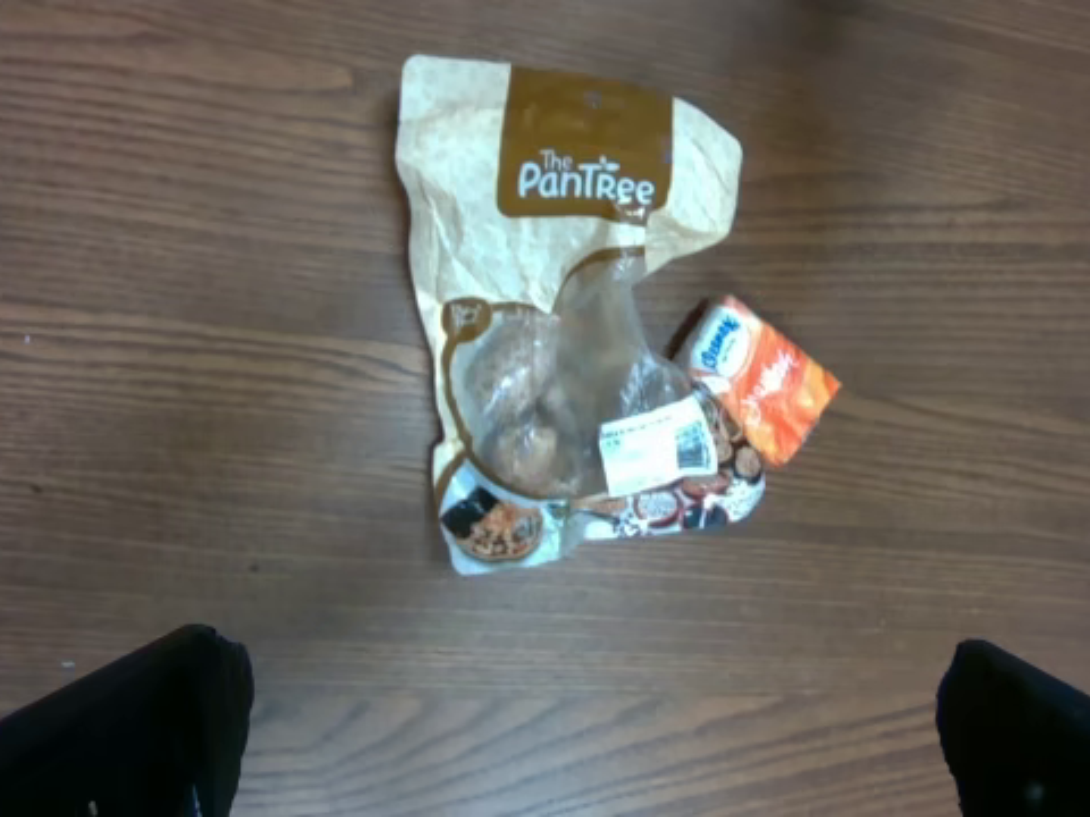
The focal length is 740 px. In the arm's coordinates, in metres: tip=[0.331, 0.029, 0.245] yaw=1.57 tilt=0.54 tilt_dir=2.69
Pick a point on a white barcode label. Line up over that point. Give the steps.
White barcode label: at (657, 443)
Going straight down, the gripper lands at: (445, 500)
Error right in the image ≈ 0.084 m
Error up in the image ≈ 0.025 m
Image right, in the arm's axes = (cos(yaw), sin(yaw)) = (cos(1.57), sin(1.57)) = (0.001, 1.000)
Image up, in the arm's axes = (-sin(yaw), cos(yaw)) = (-1.000, 0.001)
Move = error right · image right + error up · image up = 0.084 · (0.001, 1.000) + 0.025 · (-1.000, 0.001) = (-0.025, 0.084) m
Goal = tip + move = (0.331, 0.029) + (-0.025, 0.084) = (0.306, 0.113) m
Length of the move = √((-0.025)² + 0.084²) = 0.088 m
Lined up to begin with (within 0.02 m)? 0.088 ≥ 0.02, so no
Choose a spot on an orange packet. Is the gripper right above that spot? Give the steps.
Orange packet: at (773, 386)
Going straight down, the gripper lands at: (445, 500)
Error right in the image ≈ 0.152 m
Error up in the image ≈ 0.052 m
Image right, in the arm's axes = (cos(yaw), sin(yaw)) = (cos(1.57), sin(1.57)) = (0.001, 1.000)
Image up, in the arm's axes = (-sin(yaw), cos(yaw)) = (-1.000, 0.001)
Move = error right · image right + error up · image up = 0.152 · (0.001, 1.000) + 0.052 · (-1.000, 0.001) = (-0.052, 0.152) m
Goal = tip + move = (0.331, 0.029) + (-0.052, 0.152) = (0.279, 0.181) m
Length of the move = √((-0.052)² + 0.152²) = 0.161 m
Lined up (within 0.02 m)? 0.161 ≥ 0.02, so no
